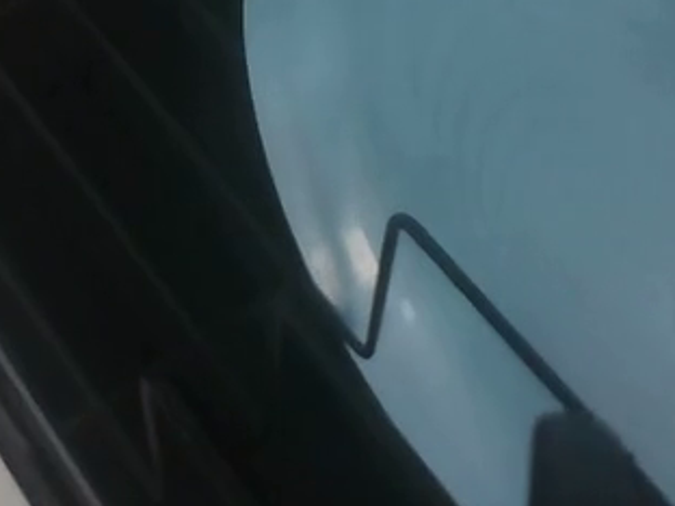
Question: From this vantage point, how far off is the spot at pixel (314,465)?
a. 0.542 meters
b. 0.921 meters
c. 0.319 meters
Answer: c.

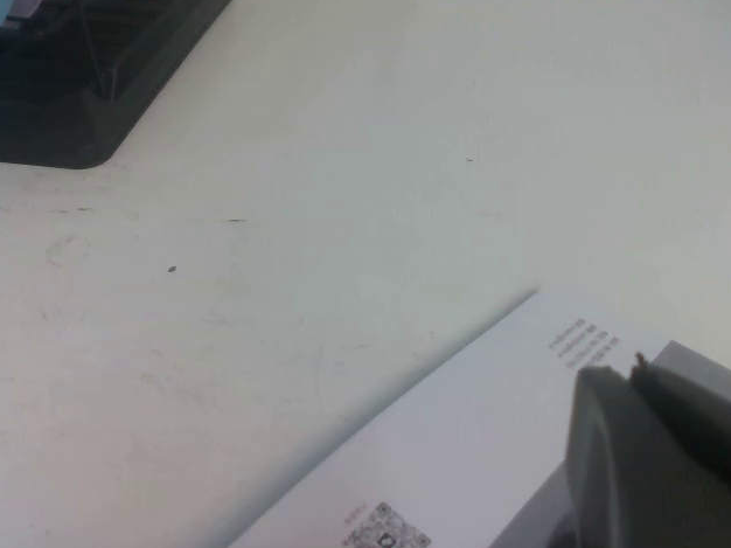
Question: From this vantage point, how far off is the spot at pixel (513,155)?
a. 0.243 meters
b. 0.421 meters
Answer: b.

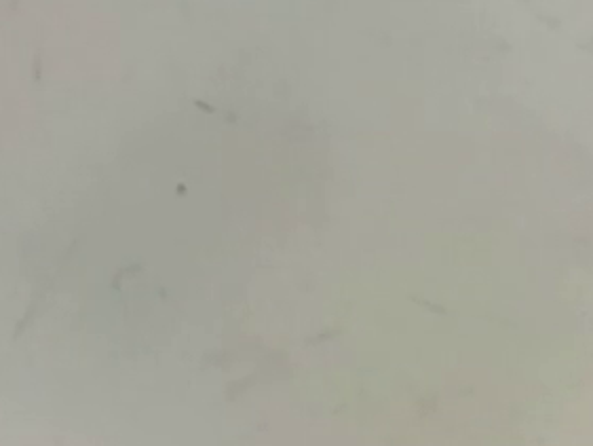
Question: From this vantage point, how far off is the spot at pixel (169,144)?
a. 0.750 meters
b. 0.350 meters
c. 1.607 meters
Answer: b.

